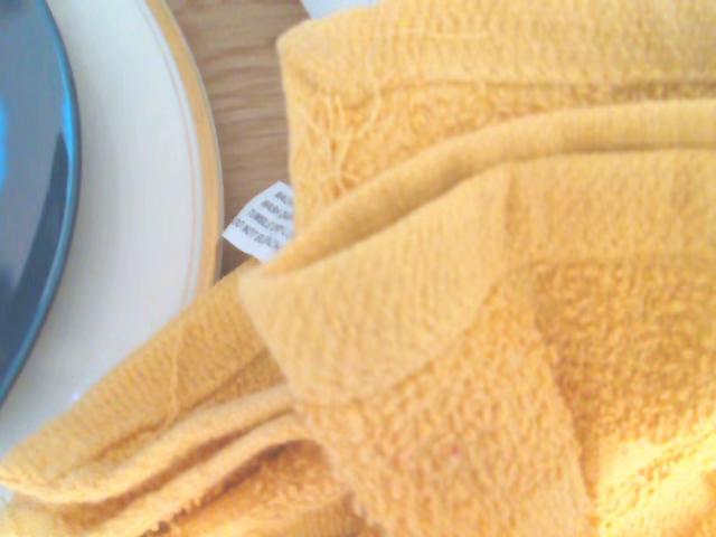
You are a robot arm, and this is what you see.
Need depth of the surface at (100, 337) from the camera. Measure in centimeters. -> 16.0 centimeters
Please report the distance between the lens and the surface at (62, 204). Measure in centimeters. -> 16.4 centimeters
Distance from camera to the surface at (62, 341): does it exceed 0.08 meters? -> yes
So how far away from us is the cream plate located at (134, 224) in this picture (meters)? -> 0.167 meters
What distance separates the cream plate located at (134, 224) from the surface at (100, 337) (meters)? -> 0.029 meters
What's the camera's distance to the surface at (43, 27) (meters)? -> 0.172 meters
